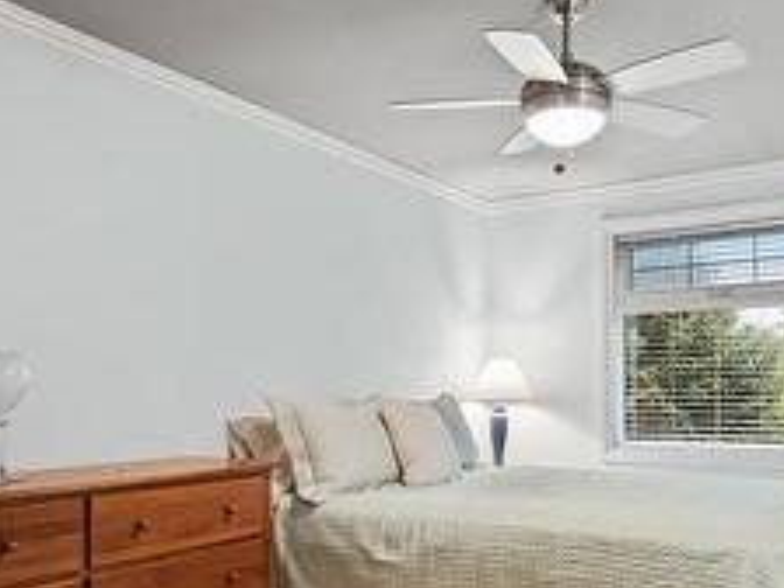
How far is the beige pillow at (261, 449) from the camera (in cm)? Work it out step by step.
Opposite edges: (257, 414), (277, 493)
Real size ≈ 35.1 cm
Size in pixels = √((277 - 257)² + (493 - 414)²) = 81 px
Focal length ≈ 830 px
Depth = focal length · real size / size in pixels = 830 · 35.1 / 81 = 359.7 cm
